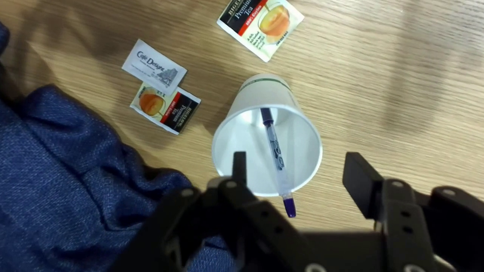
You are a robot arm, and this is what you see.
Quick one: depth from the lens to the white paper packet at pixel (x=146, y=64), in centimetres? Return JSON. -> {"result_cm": 28.5}
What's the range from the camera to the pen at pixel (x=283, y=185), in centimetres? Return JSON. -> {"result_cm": 23.7}
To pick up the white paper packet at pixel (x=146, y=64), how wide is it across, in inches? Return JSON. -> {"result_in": 1.4}
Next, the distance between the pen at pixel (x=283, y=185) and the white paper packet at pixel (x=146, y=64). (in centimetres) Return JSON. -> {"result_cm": 18.3}
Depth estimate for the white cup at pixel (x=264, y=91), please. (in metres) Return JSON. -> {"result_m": 0.223}
